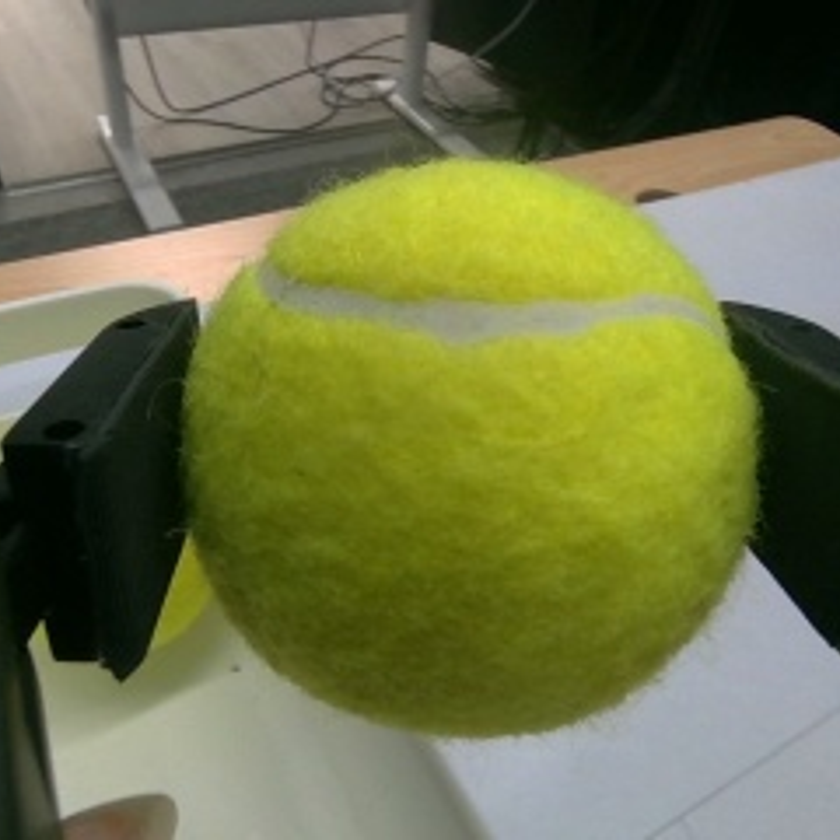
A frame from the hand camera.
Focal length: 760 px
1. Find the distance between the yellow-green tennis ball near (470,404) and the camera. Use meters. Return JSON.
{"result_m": 0.060}
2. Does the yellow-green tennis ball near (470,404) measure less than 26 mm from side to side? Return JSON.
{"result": false}
